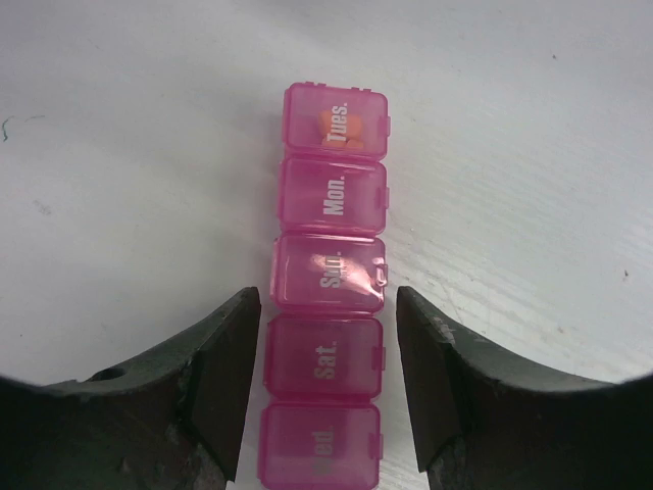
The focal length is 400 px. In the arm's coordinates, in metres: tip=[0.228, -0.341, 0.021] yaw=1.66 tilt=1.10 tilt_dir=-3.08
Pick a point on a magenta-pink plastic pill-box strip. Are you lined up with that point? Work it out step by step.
Magenta-pink plastic pill-box strip: pixel (324, 351)
Where the gripper would land if lowered vertically: (326, 295)
Error right in the picture ≈ -0.001 m
Error up in the picture ≈ -0.019 m
Picture right, in the arm's axes = (cos(yaw), sin(yaw)) = (cos(1.66), sin(1.66)) = (-0.089, 0.996)
Picture up, in the arm's axes = (-sin(yaw), cos(yaw)) = (-0.996, -0.089)
Move = error right × picture right + error up × picture up = -0.001 × (-0.089, 0.996) + (-0.019) × (-0.996, -0.089) = (0.019, 0.001) m
Goal = tip + move = (0.228, -0.341) + (0.019, 0.001) = (0.247, -0.340) m
Length of the move = √(0.019² + 0.001²) = 0.019 m
Lined up (within 0.02 m)? 0.019 < 0.02, so yes
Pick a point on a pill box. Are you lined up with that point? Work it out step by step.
Pill box: pixel (328, 446)
Where the gripper would land if lowered vertically: (326, 295)
Error right in the picture ≈ 0.000 m
Error up in the picture ≈ -0.048 m
Picture right, in the arm's axes = (cos(yaw), sin(yaw)) = (cos(1.66), sin(1.66)) = (-0.089, 0.996)
Picture up, in the arm's axes = (-sin(yaw), cos(yaw)) = (-0.996, -0.089)
Move = error right × picture right + error up × picture up = 0.000 × (-0.089, 0.996) + (-0.048) × (-0.996, -0.089) = (0.048, 0.004) m
Goal = tip + move = (0.228, -0.341) + (0.048, 0.004) = (0.276, -0.337) m
Length of the move = √(0.048² + 0.004²) = 0.048 m
Lined up (within 0.02 m)? 0.048 ≥ 0.02, so no
